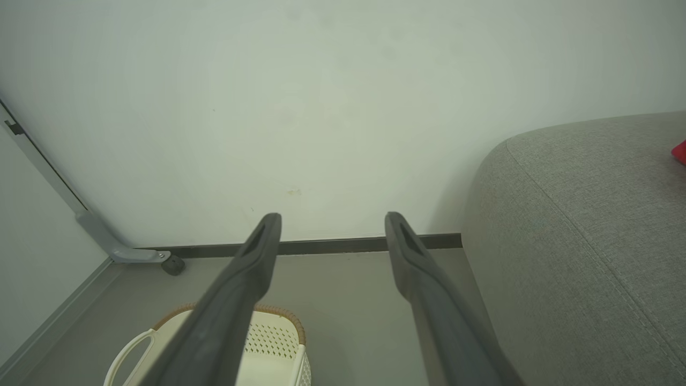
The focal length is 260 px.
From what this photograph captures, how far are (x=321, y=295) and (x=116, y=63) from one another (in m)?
0.644

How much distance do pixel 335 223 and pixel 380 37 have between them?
40.6 cm

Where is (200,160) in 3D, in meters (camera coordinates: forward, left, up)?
(0.604, 0.333, 0.122)

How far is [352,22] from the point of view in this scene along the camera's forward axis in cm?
40.8

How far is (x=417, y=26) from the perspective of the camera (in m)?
0.399

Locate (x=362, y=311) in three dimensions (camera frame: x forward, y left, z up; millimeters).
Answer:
(583, -42, -221)

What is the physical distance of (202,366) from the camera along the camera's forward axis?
0.186 feet

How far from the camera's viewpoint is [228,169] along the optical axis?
0.608 meters

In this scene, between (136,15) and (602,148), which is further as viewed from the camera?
(136,15)

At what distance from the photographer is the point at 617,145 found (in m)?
0.301

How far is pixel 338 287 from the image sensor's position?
641 millimetres

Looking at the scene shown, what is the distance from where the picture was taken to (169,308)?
2.209ft

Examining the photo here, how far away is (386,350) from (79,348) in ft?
2.493

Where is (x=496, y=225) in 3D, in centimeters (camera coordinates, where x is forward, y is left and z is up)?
(37.7, -22.2, -1.8)

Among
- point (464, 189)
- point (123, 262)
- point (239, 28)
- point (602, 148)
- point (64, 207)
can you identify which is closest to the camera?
point (602, 148)

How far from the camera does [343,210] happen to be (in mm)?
641

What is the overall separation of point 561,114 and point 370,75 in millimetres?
341

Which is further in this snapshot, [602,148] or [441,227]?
[441,227]

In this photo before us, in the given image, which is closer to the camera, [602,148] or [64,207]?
[602,148]

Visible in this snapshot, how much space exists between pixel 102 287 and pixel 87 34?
0.680 m

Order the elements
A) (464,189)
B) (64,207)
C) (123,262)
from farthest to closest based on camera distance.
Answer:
(123,262) → (64,207) → (464,189)

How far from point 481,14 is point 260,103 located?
0.398 metres

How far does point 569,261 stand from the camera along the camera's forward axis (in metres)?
0.243
